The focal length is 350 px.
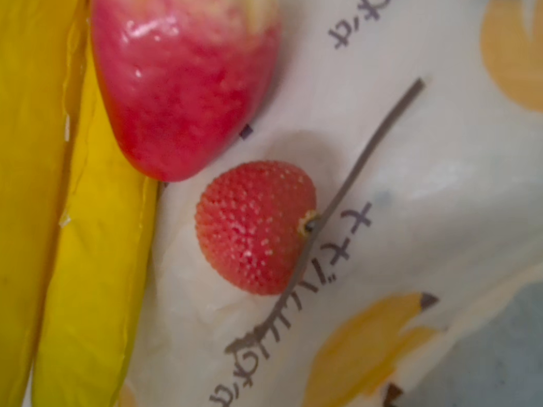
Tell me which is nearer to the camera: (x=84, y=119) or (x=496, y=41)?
(x=496, y=41)

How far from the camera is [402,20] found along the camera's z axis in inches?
4.41

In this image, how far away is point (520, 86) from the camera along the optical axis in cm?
8.8

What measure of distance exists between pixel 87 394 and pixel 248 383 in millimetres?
56

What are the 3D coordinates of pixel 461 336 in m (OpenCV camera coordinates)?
(0.049, 0.032, 0.085)

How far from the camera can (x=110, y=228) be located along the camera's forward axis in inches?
5.09

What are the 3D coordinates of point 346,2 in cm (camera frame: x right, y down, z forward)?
(2.7, -6.5, 12.5)

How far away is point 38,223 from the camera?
0.12 m

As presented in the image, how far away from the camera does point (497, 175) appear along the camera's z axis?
0.285 ft

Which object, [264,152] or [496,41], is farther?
[264,152]

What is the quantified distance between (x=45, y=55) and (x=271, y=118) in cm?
8.3

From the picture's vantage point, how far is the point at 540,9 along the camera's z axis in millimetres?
89

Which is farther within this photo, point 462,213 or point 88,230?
point 88,230

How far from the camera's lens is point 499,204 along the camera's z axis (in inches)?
3.38

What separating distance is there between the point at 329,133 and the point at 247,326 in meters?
0.07

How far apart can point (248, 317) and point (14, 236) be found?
0.08 metres

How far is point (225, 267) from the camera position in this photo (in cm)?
10.7

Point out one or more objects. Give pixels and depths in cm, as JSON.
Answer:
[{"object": "strawberry", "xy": [183, 62], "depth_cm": 10.6}, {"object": "small red stemmed fruit", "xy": [255, 227], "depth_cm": 10.1}]
